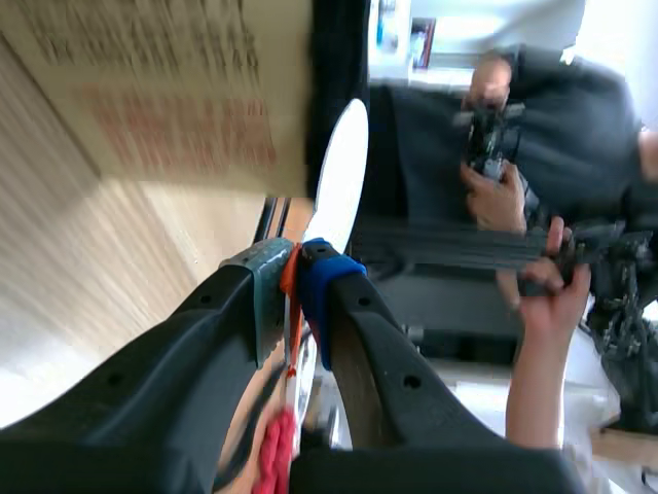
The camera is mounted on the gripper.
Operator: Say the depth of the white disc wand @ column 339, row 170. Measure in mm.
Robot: 141 millimetres.
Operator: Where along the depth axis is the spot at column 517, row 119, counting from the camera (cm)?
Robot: 82.6 centimetres.
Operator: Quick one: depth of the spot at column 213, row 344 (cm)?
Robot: 7.4 centimetres.
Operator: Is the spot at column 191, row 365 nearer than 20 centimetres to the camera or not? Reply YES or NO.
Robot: YES.
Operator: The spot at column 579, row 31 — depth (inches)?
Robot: 81.5 inches.
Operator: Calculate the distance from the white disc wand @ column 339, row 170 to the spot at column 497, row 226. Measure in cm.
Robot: 68.8 centimetres.
